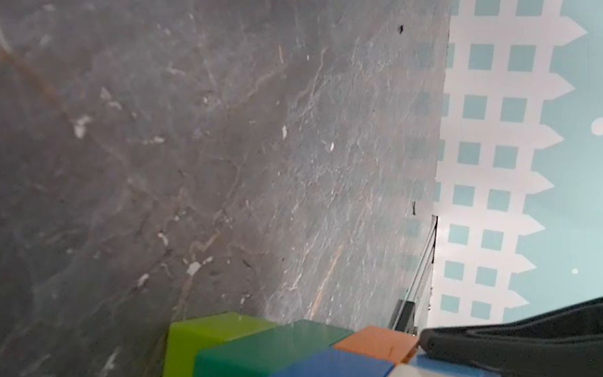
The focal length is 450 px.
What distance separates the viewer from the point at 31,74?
81mm

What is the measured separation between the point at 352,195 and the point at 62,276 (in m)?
0.190

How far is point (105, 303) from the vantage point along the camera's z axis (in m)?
0.097

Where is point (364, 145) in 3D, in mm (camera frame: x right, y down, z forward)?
(39, -23, 274)

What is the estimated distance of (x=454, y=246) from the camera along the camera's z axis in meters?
0.676

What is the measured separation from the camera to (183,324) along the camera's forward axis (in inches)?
4.74

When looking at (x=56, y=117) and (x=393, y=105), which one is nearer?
(x=56, y=117)

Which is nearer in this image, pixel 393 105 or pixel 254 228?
pixel 254 228

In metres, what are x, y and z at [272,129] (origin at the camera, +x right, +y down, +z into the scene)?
(-0.009, -0.018, 0.162)

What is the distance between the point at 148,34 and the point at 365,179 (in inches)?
7.57

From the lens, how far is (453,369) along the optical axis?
0.427 ft

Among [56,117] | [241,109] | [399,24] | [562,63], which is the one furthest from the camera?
[562,63]

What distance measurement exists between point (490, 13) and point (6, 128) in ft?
1.976

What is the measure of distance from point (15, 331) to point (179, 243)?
4.5cm

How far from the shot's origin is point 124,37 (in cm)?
10.0

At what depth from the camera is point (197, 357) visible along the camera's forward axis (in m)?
0.106

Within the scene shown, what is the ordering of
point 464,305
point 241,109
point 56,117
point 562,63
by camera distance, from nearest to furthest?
point 56,117 < point 241,109 < point 562,63 < point 464,305

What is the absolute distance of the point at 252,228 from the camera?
6.11 inches

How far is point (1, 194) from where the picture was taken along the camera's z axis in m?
0.077

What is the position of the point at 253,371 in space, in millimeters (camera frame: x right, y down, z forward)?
(-11, 40, 101)

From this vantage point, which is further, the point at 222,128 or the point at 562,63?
the point at 562,63

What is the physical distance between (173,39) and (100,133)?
30 millimetres

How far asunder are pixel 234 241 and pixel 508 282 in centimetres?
62.1
